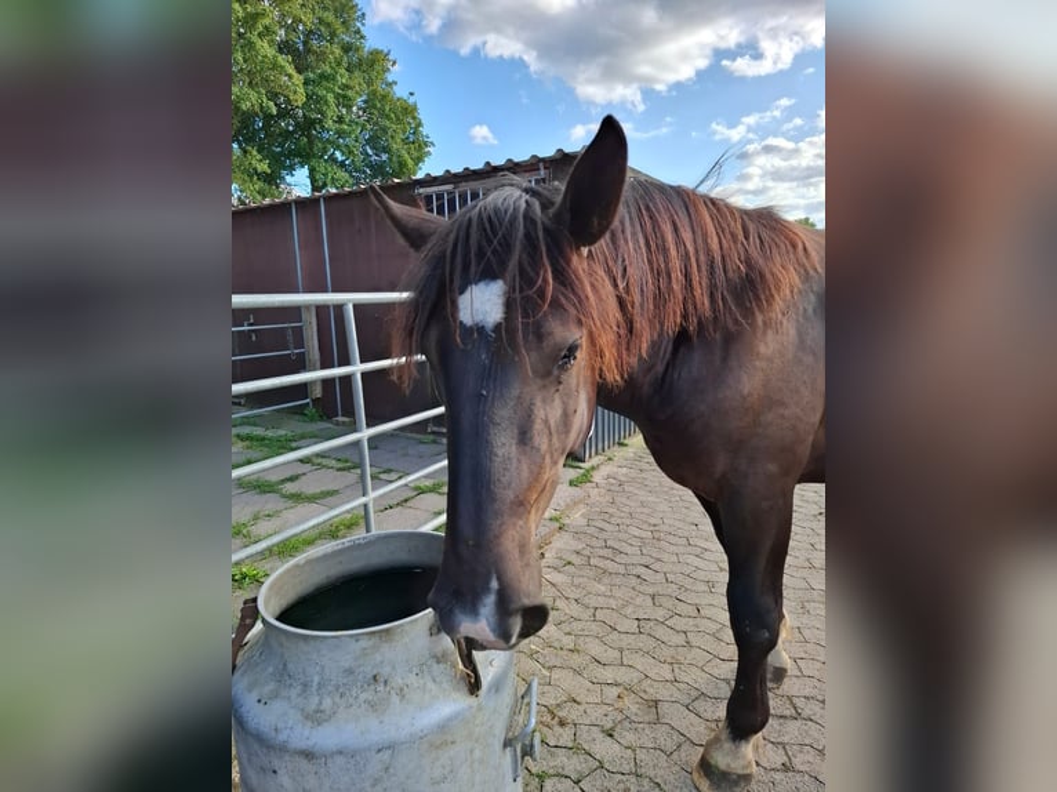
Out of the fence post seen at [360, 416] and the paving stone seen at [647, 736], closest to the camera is the paving stone.
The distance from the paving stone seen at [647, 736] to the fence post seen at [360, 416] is 1.29 m.
